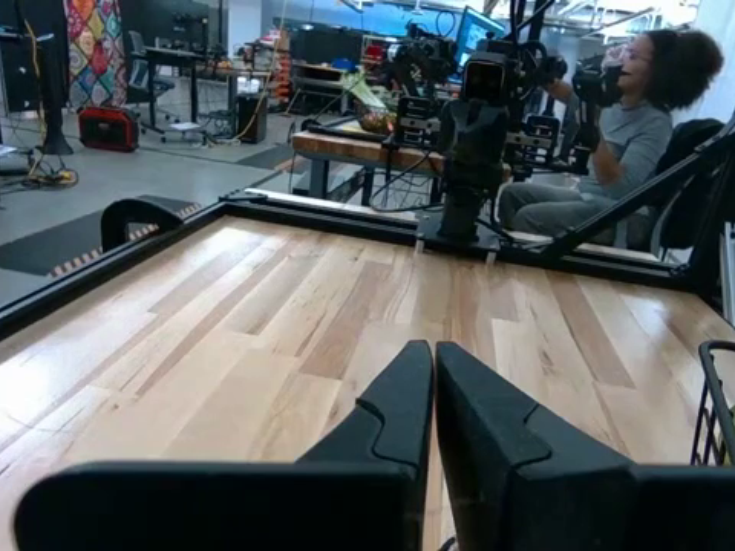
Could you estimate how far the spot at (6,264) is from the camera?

~242.0 cm

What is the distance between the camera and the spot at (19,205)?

~318.8 cm

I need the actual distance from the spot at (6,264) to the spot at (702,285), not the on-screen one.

~278.9 cm

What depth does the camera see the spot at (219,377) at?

~40.3 cm

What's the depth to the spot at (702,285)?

~69.5 cm

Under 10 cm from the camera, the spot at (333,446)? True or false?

True

